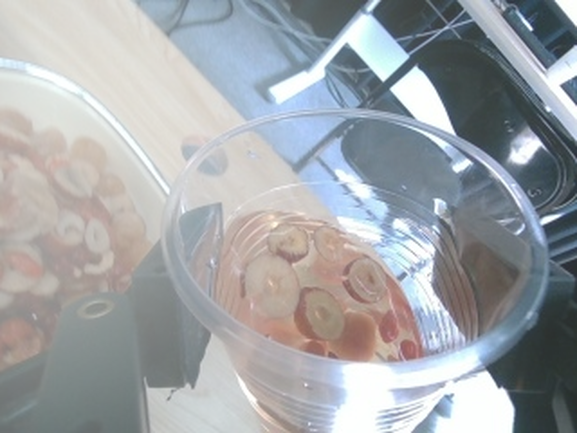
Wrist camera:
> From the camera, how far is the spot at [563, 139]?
66.8 cm.
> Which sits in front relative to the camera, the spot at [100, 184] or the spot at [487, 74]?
The spot at [100, 184].
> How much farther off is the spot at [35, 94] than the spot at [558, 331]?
10.3 cm.
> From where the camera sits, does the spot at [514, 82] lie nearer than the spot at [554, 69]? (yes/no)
Yes.
